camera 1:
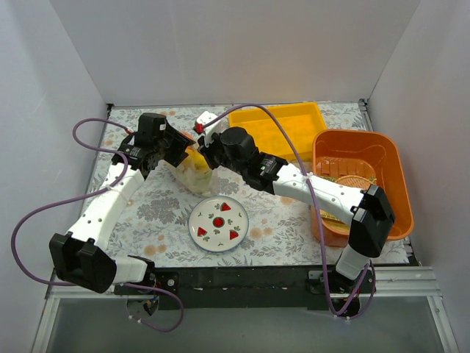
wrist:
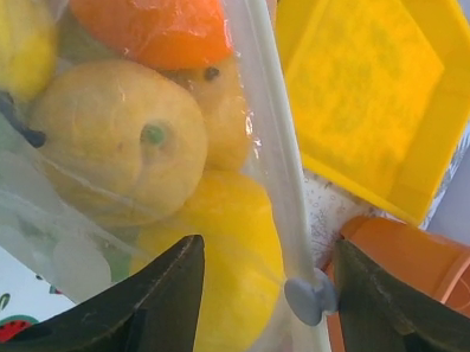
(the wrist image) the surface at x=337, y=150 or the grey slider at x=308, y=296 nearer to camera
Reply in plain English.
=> Pretty sure it's the grey slider at x=308, y=296.
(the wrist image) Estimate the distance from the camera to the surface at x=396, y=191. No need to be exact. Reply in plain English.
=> 655 mm.
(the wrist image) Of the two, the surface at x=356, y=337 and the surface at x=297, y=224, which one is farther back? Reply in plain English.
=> Probably the surface at x=297, y=224.
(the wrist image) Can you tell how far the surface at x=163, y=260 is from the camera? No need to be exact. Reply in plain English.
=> About 119 mm from the camera.
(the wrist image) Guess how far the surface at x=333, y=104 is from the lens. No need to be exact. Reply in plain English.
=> Depth: 514 mm.
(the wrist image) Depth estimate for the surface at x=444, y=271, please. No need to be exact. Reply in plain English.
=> Roughly 488 mm.
